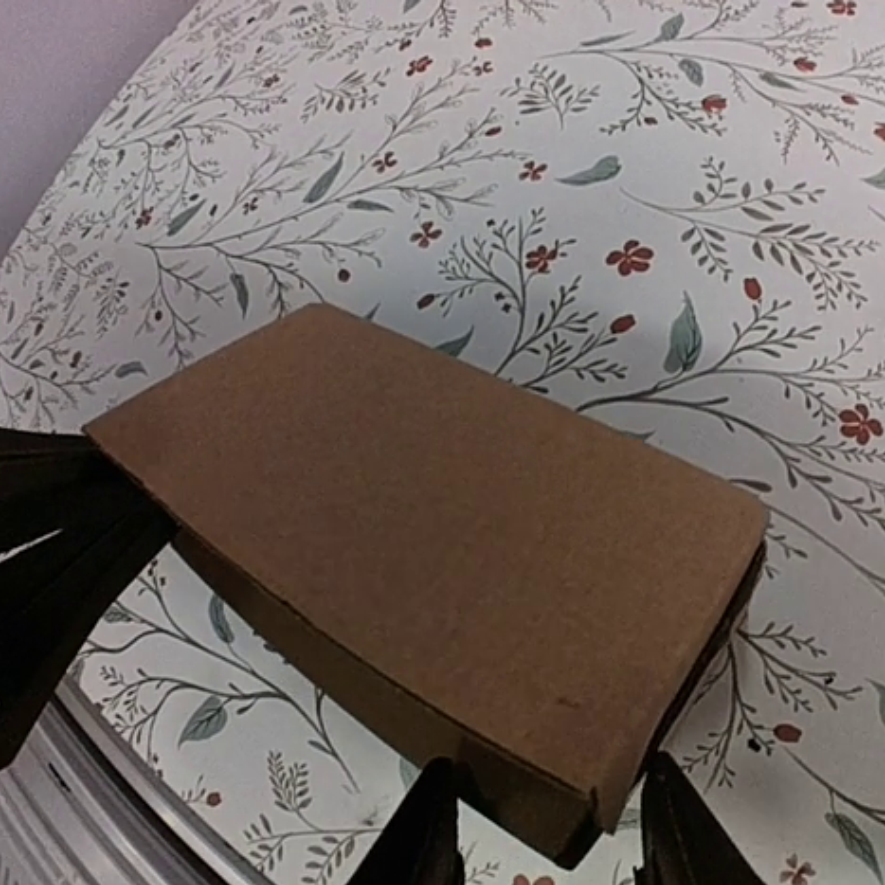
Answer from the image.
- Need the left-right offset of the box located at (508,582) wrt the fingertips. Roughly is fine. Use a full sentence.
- The side offset from the fingertips to the box located at (508,582) works out to 5 millimeters to the left.
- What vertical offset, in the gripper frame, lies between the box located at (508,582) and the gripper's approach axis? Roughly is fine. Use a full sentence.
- Looking through the wrist camera, the vertical separation between the gripper's forward line and the box located at (508,582) is 34 millimeters up.
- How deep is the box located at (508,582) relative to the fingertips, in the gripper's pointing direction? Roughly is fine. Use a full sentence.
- Along the gripper's pointing direction, the box located at (508,582) lies ahead of the fingertips by 9 millimeters.
